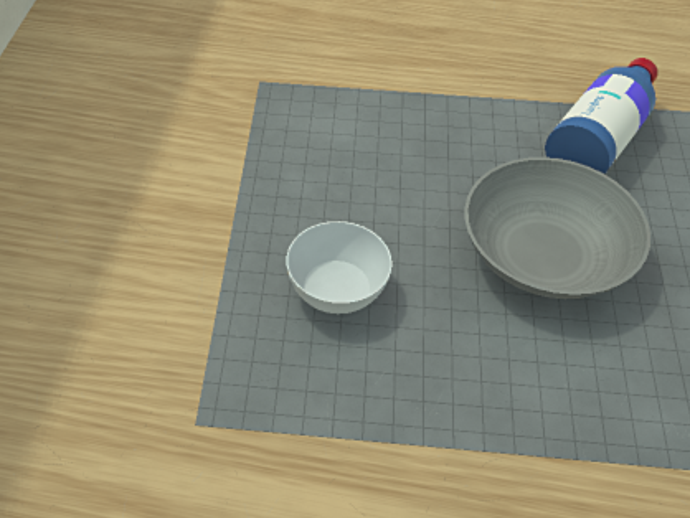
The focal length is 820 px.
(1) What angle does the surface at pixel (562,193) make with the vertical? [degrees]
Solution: 45°
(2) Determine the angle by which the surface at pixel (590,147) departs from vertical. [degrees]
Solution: 0°
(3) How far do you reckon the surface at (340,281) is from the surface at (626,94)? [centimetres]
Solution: 32.1 centimeters
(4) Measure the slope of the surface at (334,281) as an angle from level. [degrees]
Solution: 0°
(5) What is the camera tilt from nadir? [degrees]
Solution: 40°
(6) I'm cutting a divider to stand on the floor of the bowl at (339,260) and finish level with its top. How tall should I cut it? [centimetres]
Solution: 3.4 centimeters
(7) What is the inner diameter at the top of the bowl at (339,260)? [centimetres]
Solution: 8.3 centimeters
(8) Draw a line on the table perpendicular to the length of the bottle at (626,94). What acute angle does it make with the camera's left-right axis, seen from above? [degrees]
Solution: 31°
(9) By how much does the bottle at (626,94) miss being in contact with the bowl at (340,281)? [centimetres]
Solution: 20.4 centimeters
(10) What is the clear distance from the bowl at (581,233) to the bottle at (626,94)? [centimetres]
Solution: 1.9 centimeters
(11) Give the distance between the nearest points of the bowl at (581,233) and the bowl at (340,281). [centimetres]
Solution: 6.8 centimeters
